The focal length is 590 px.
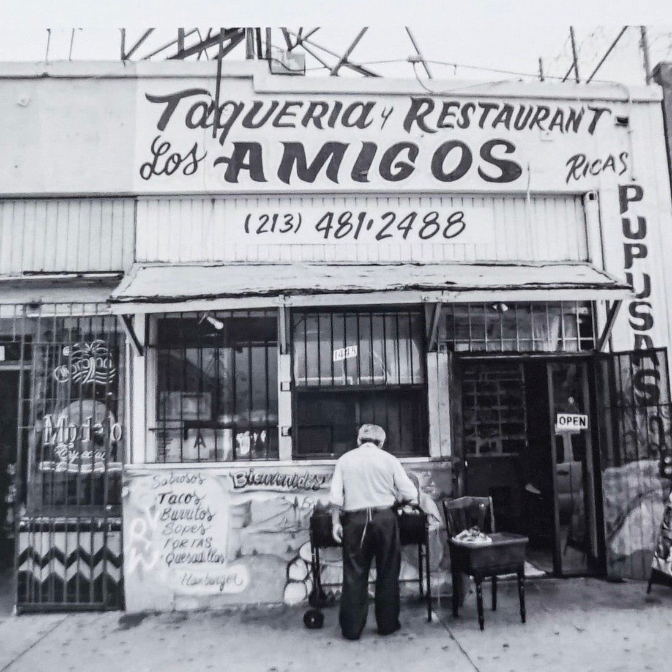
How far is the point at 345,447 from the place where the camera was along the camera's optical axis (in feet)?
22.0

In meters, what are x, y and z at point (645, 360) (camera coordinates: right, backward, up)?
(3.49, -6.62, -0.28)

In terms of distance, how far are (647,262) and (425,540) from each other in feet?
14.0

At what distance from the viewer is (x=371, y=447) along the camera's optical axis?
216 inches

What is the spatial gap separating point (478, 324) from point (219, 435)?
3284 mm

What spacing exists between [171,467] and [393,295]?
3035mm

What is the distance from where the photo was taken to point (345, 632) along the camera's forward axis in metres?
5.25

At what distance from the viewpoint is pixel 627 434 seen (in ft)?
22.0

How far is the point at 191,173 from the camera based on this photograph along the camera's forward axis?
6812 millimetres

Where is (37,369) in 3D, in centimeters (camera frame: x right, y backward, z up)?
(-334, -655, -38)

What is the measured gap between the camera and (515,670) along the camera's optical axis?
4.58 meters

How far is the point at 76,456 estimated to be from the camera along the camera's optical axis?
6508 millimetres

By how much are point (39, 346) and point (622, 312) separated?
22.1 ft

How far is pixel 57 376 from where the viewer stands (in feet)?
21.5

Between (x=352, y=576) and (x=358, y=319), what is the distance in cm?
285

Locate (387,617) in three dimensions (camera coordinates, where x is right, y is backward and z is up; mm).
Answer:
(461, -5293, -2545)

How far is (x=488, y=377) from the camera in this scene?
9680 millimetres

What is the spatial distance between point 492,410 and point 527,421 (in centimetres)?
100
